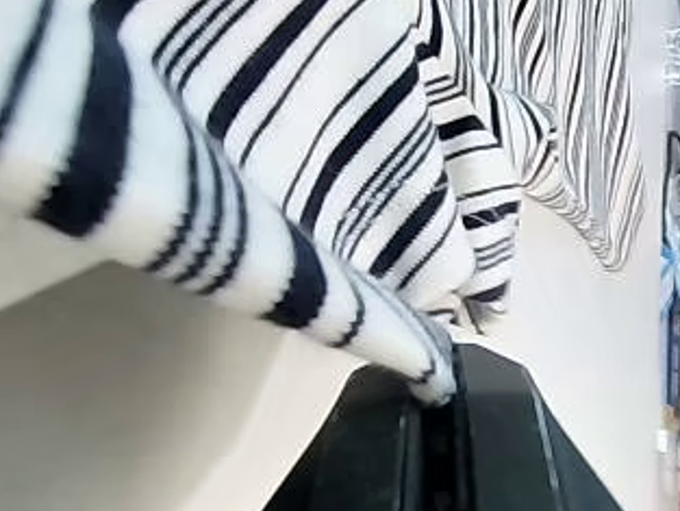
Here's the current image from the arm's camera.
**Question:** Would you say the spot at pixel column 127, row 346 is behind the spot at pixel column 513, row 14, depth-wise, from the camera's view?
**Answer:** Nope

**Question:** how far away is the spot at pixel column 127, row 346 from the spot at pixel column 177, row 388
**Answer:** 1.3 cm

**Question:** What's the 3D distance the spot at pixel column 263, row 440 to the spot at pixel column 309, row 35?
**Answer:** 7.5 cm

